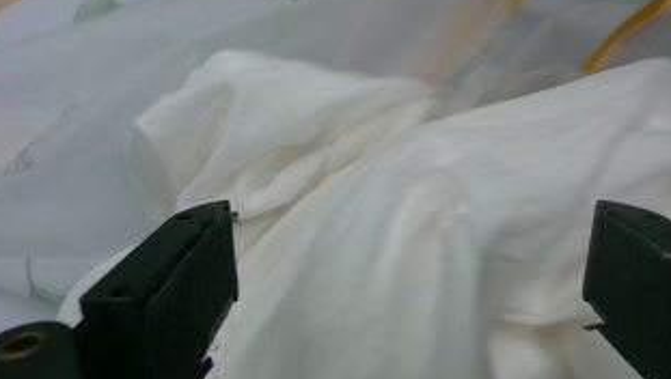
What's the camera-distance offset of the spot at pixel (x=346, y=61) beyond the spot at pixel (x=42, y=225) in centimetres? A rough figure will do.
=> 7 centimetres
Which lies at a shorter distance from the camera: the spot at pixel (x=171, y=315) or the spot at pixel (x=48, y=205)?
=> the spot at pixel (x=171, y=315)
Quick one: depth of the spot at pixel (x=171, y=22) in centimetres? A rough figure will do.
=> 35 centimetres
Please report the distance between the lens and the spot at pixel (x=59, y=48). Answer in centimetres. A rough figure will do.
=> 34 centimetres
